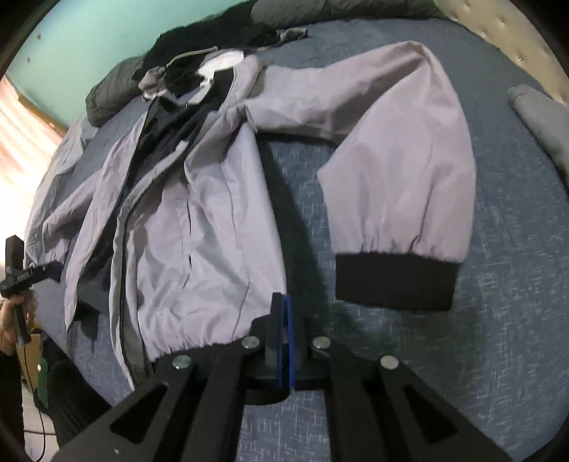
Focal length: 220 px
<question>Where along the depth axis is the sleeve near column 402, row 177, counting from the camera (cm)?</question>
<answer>11.9 centimeters.</answer>
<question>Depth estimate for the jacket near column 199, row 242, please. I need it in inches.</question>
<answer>8.3 inches.</answer>
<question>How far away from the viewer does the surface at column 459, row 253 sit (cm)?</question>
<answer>10.2 centimeters.</answer>
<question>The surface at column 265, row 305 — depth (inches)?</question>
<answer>6.4 inches.</answer>
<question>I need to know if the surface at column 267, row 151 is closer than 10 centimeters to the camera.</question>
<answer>No.</answer>
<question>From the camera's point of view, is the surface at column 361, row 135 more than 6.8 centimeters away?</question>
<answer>Yes.</answer>
